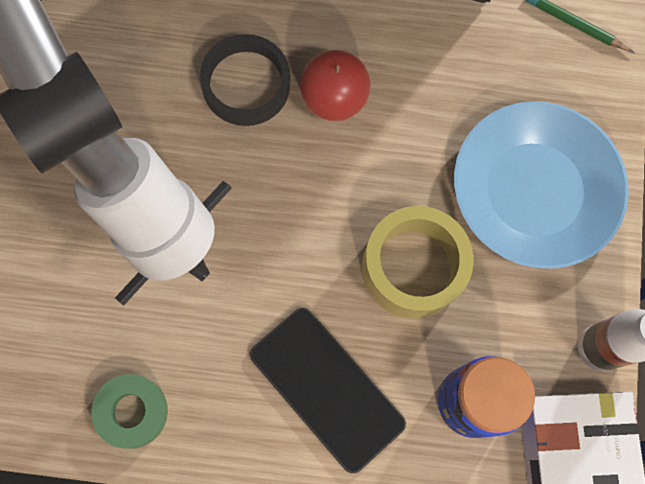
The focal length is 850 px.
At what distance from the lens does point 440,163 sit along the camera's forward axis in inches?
34.87

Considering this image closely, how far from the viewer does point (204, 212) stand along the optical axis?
68.7cm

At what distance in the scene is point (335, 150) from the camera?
88.4 centimetres

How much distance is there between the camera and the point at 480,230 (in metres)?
0.848

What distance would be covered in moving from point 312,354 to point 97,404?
0.208 metres

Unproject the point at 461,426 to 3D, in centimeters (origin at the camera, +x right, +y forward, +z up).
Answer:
(12.5, 76.5, -16.6)

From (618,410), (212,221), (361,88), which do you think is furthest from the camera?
(361,88)

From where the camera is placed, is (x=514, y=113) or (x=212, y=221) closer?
(x=212, y=221)

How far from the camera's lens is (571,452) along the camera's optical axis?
77.4 cm

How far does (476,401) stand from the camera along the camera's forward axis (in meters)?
0.723

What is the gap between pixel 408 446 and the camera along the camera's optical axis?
81.4 centimetres

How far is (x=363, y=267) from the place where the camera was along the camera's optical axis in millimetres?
836

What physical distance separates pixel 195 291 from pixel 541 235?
1.158 feet

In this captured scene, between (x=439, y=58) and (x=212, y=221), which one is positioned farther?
(x=439, y=58)

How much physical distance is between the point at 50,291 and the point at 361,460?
34.5 cm

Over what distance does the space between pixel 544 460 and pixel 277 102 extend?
431 mm

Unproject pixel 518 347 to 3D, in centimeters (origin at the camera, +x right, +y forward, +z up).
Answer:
(19.3, 84.2, -10.4)
